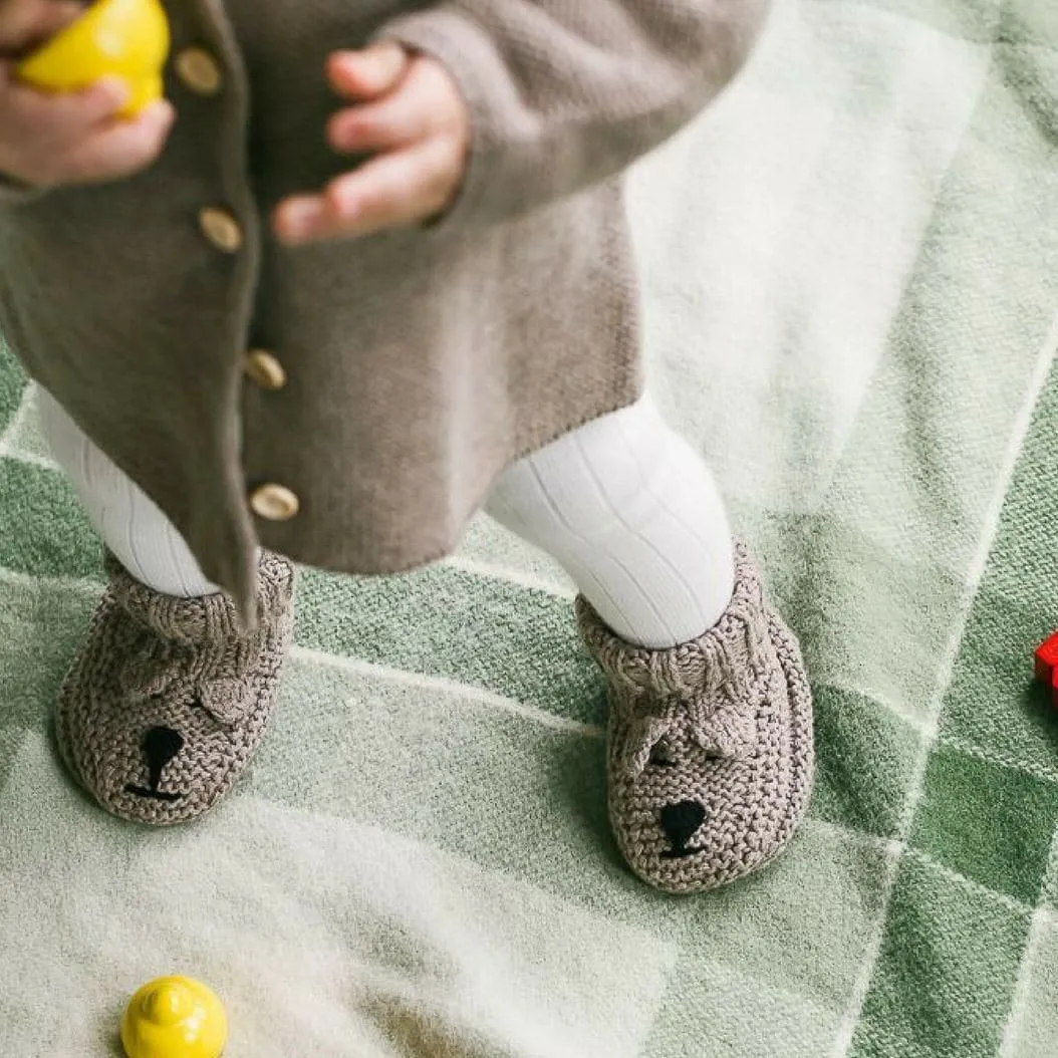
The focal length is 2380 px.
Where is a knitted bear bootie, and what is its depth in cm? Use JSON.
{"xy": [707, 742], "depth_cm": 85.0}
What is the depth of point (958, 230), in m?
1.009
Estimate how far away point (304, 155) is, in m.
0.620
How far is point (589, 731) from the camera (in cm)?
90.3
